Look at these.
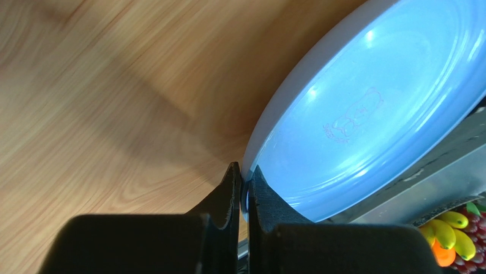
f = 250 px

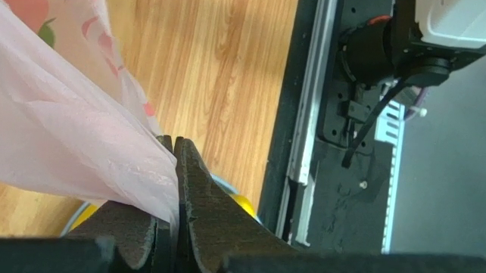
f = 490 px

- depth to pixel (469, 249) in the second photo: 62 cm.
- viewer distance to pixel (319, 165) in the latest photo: 51 cm.
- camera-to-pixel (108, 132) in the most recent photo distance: 11 cm.
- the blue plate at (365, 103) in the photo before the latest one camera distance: 17 cm.
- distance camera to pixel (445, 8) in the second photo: 37 cm.
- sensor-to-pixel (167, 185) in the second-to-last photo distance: 17 cm.
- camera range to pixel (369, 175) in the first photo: 23 cm.
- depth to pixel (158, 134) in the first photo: 13 cm.
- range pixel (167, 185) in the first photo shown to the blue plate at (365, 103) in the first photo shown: 15 cm.
